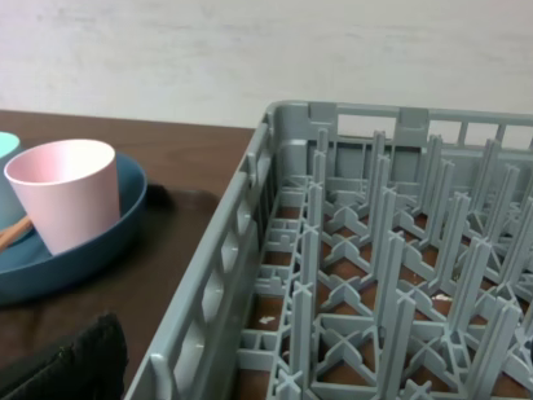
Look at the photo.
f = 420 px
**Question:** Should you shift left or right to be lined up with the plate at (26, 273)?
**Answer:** left

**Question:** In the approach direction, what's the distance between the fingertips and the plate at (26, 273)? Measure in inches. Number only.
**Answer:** 6.4

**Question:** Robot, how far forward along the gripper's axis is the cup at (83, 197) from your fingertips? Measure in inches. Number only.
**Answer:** 8.3

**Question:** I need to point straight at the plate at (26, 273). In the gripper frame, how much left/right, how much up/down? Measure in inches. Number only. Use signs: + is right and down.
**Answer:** -7.9, 3.8

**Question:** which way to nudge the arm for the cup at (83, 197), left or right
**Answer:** left

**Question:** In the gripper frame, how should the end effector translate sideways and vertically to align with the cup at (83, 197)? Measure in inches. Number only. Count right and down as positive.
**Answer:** -7.0, 2.4

